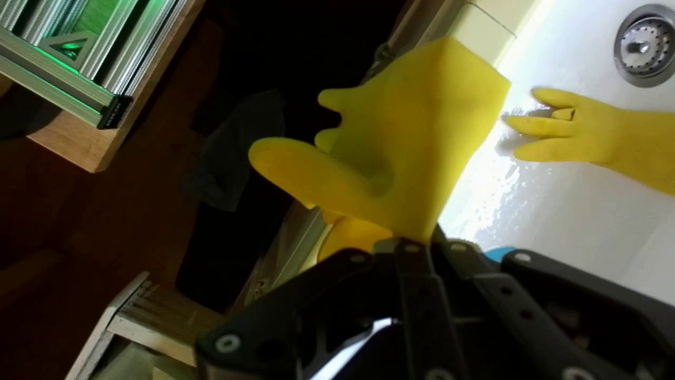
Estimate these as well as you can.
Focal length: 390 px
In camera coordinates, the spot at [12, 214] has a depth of one thousand one hundred fifty-six millimetres.
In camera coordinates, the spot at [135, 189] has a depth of one thousand one hundred ninety millimetres.
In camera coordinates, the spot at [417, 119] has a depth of one hundred forty-six millimetres.
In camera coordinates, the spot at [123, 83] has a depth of three hundred eighty millimetres.
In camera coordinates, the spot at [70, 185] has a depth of one thousand one hundred sixty-six millimetres.
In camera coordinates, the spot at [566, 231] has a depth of five hundred sixty-nine millimetres.
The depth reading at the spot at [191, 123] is one thousand sixty-two millimetres.
